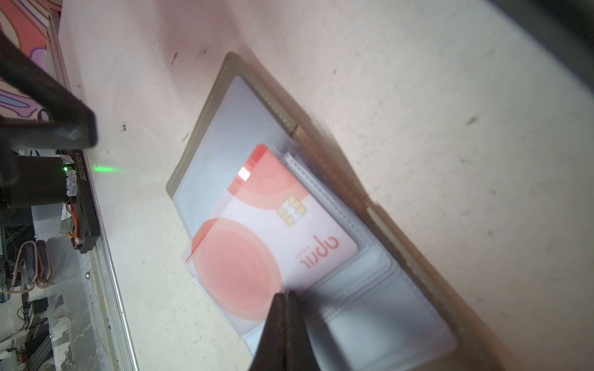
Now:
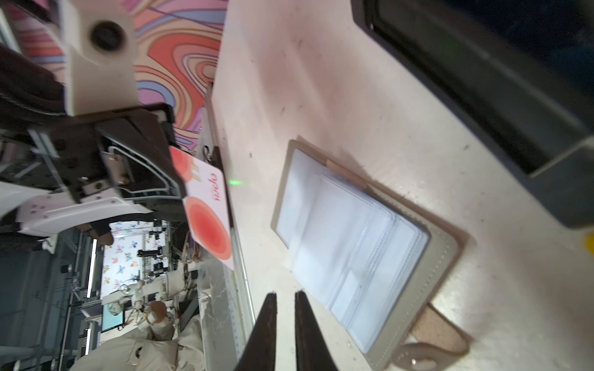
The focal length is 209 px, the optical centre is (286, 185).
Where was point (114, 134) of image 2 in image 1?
out of view
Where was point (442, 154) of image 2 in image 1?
[434, 130]
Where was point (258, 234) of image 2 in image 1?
[139, 246]
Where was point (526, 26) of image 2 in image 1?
out of view
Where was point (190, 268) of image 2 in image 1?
[33, 297]
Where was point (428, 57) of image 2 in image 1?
moved
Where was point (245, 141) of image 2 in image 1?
[115, 107]
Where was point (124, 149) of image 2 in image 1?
out of view
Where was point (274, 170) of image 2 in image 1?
[162, 151]
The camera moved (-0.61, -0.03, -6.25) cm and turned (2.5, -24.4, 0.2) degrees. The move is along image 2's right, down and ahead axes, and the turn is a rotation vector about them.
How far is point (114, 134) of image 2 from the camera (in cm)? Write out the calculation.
Match in image 1: out of view, so can't triangulate
Estimated depth ≈ 15.7 cm
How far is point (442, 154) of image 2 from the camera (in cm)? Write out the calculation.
Match in image 1: (434, 130)
Lens distortion: small
Without the rotation = (434, 130) rotated by (-2.5, 24.4, -0.2) degrees = (638, 108)
Shift in x = 638 − 442 = 196 px
Pixels from centre = 638 − 286 = 352 px
Depth = (focal length × move right − pixels from centre × move ahead) ÷ shift = (209 × (-0.61) − 352 × (-6.25)) ÷ 196 = (-127.49 − (-2200)) ÷ 196 = 2072.51 ÷ 196 = 10.6 cm
